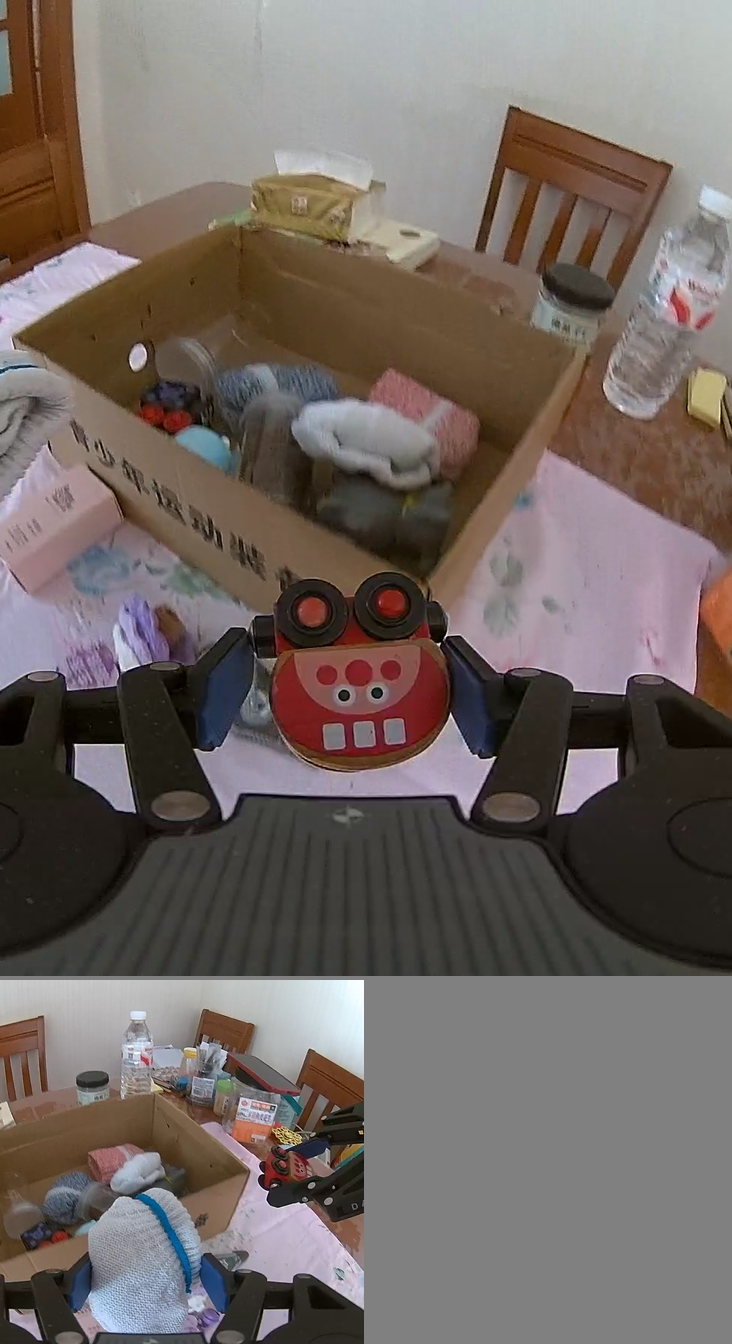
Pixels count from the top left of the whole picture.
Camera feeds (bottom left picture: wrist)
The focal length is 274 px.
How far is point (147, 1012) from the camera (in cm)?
123.3
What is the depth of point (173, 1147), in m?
0.42
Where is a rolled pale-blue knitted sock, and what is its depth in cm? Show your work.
Location: (142, 1258)
Edge pixels: (90, 1260), (201, 1260)
Size in pixels = 201 - 90 = 111 px
Actual size ~ 5.7 cm
Depth = focal length * actual size / size in pixels = 274 * 5.7 / 111 = 14.1 cm
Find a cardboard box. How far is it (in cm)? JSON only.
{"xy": [230, 1163], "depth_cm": 31.4}
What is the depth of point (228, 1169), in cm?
31.9
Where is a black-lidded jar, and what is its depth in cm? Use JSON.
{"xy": [92, 1088], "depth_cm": 53.0}
